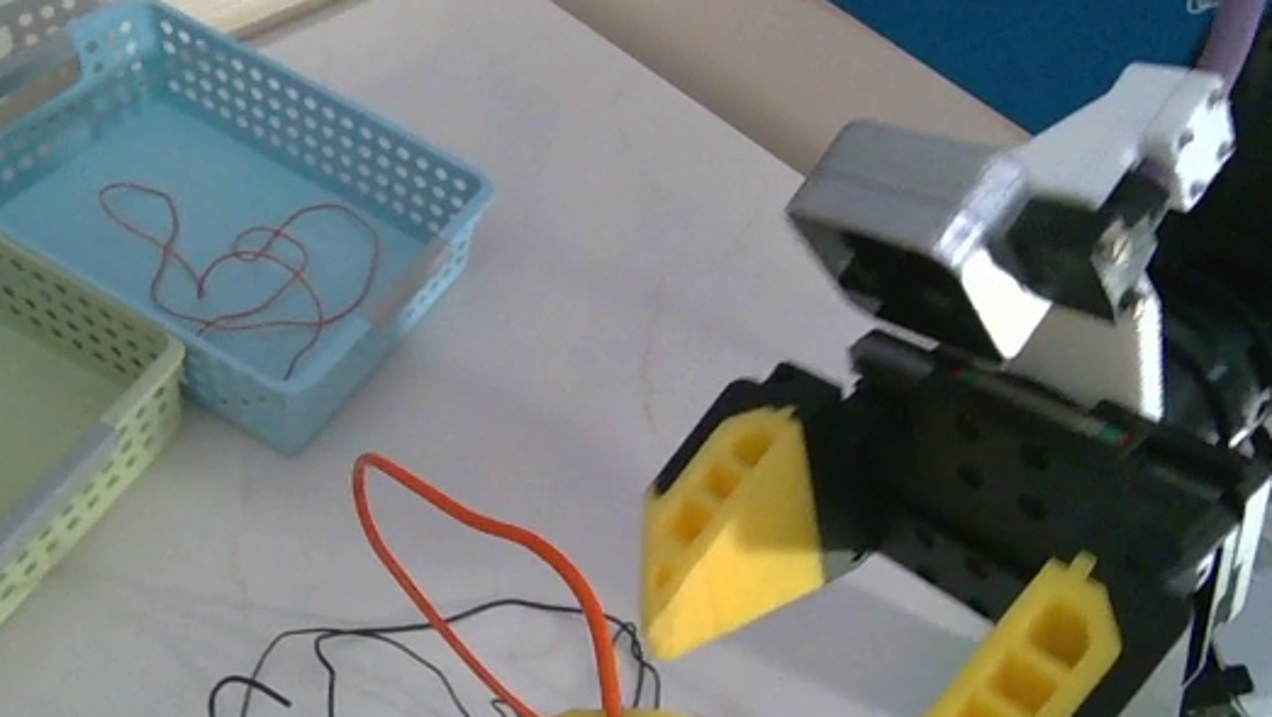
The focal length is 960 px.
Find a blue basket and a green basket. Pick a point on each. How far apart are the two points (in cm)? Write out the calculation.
Blue basket: at (140, 108), depth ≈ 68.4 cm
Green basket: at (30, 401), depth ≈ 54.5 cm
Offset in the image plane ≈ 21.1 cm
Depth offset = 68.4 - 54.5 = 13.9 cm
Distance = √(offset in the image plane² + depth offset²) = √(21.1² + 13.9²) = 25.3 cm
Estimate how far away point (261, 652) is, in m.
0.500
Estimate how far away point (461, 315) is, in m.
0.652
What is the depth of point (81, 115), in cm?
64.3
